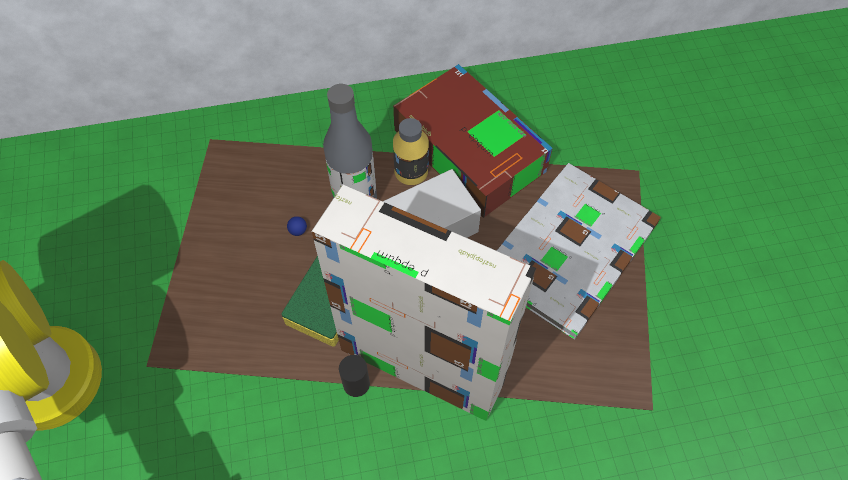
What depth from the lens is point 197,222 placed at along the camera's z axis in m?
1.063

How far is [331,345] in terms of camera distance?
3.180 ft

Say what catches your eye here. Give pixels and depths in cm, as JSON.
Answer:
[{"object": "book", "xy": [577, 246], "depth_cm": 102.6}, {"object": "cylinder", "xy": [354, 375], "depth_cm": 89.6}]

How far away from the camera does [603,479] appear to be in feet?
2.933

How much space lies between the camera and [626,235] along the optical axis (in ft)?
3.394

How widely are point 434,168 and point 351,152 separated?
19.7cm

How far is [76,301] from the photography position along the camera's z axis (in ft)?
3.297

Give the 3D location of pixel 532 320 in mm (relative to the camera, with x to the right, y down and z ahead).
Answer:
(139, 103, 991)

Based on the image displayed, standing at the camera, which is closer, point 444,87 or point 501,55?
point 444,87

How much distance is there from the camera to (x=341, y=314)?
860 mm

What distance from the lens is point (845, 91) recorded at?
1.179m

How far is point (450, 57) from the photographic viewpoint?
1429 mm

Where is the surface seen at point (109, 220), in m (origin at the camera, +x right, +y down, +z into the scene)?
(-0.433, -0.027, 1.065)

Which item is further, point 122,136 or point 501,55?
point 501,55

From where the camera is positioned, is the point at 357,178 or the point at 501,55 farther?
the point at 501,55

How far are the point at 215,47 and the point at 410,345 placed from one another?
2.341 ft

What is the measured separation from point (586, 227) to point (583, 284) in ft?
0.283

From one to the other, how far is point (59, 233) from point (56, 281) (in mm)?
74
